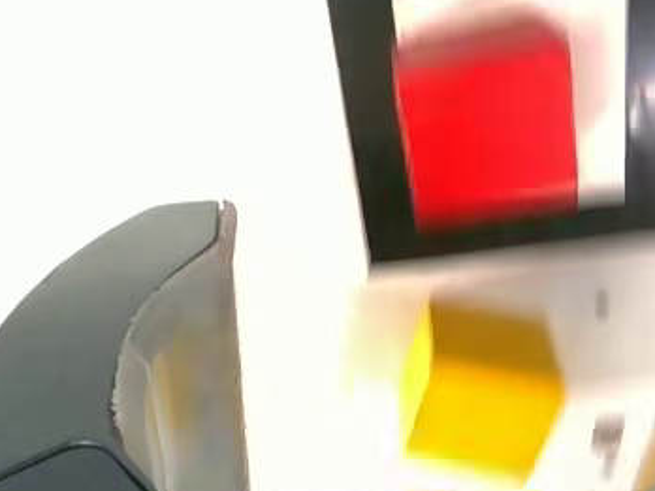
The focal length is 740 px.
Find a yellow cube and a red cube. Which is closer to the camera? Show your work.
Yellow cube: pixel (482, 394), depth ~ 22.4 cm
Red cube: pixel (486, 126), depth ~ 18.1 cm
Compare the depths: 18.1 < 22.4
Closer: red cube
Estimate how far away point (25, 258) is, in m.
0.275
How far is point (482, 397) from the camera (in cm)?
22.5
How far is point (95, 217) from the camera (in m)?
0.261
